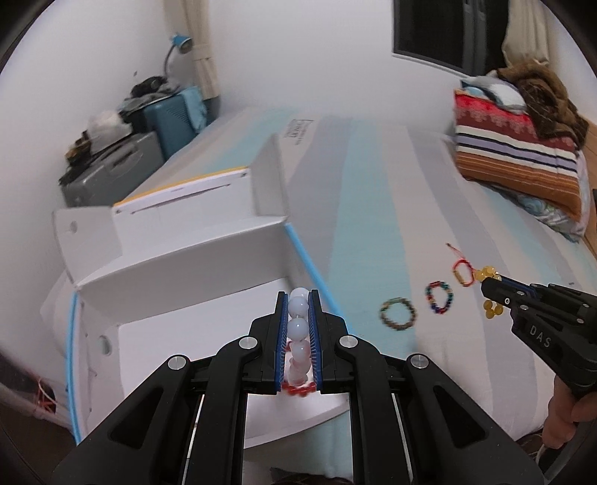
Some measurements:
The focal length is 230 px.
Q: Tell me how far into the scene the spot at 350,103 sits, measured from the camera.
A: It's about 101.5 cm away.
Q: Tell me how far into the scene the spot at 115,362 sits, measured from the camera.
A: It's about 24.0 cm away.
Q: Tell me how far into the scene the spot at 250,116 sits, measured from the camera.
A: It's about 103.8 cm away.
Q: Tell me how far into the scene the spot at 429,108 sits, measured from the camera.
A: It's about 91.0 cm away.
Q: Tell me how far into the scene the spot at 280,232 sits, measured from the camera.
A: It's about 30.4 cm away.
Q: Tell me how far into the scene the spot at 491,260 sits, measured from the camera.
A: It's about 39.5 cm away.
